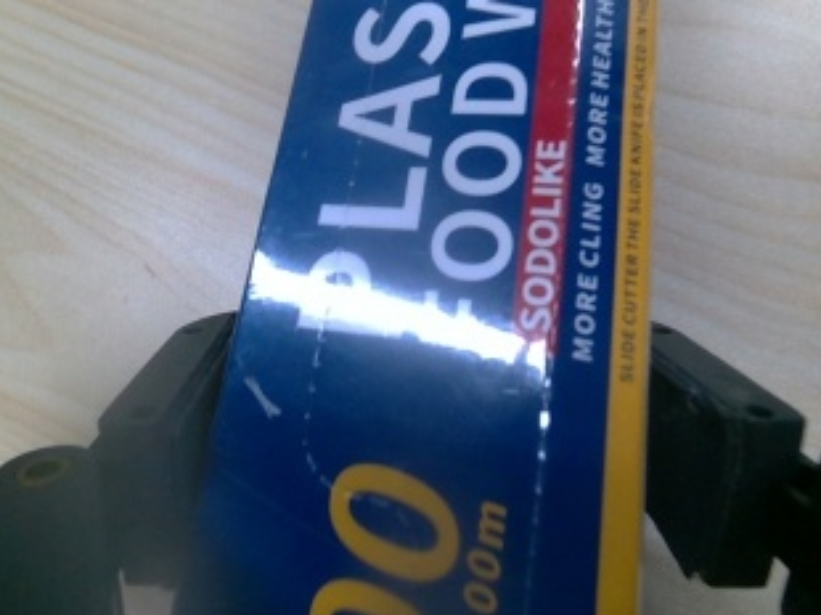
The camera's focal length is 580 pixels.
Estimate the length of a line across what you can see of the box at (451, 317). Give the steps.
Real span: about 5.2 cm
Opposite edges: (241, 314), (647, 321)
Apparent span = sqrt((647 - 241)^2 + (321 - 314)^2) = 406 px
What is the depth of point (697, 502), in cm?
7.2
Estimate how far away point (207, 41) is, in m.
0.15
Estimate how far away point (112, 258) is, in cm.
14.0
